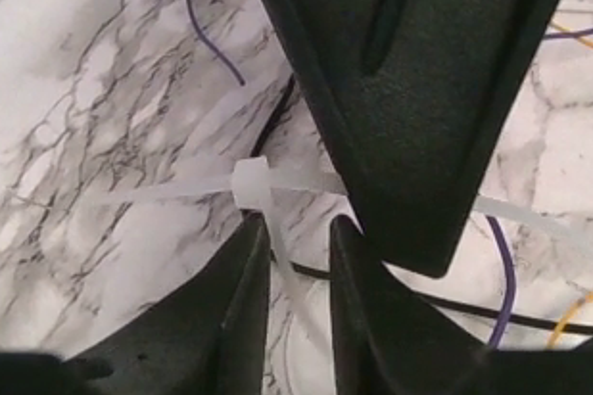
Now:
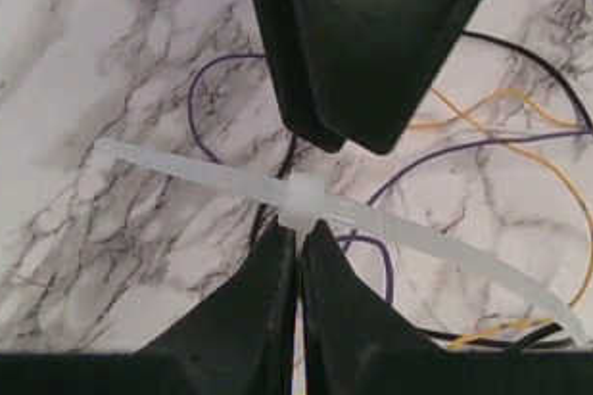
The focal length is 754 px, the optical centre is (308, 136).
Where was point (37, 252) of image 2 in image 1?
[36, 169]
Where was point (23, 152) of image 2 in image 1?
[17, 60]
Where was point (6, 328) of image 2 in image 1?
[7, 254]
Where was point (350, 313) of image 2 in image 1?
on the gripper
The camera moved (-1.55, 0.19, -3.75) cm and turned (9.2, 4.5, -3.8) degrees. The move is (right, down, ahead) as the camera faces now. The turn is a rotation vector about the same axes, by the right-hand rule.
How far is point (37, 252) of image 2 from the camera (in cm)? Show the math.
Same point in image 1: (36, 169)
Lens distortion: small
Without the rotation = (36, 169) rotated by (-9.2, -4.5, 3.8) degrees = (-45, 274)
Disparity in x = -45 - 37 = -82 px
Pixels from centre = -45 - 308 = -353 px
Depth = (focal length * move right - pixels from centre * move ahead) / disparity = (754 * (-1.55) - (-353) * (-3.75)) / (-82) = (-1168.7 - 1323.75) / (-82) = -2492.45 / (-82) = 30.4 cm
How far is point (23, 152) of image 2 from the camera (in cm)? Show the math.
Same point in image 1: (17, 60)
Lens distortion: small
Without the rotation = (17, 60) rotated by (-9.2, -4.5, 3.8) degrees = (-50, 159)
Disparity in x = -50 - 23 = -73 px
Pixels from centre = -50 - 308 = -358 px
Depth = (focal length * move right - pixels from centre * move ahead) / disparity = (754 * (-1.55) - (-358) * (-3.75)) / (-73) = (-1168.7 - 1342.5) / (-73) = -2511.2 / (-73) = 34.4 cm
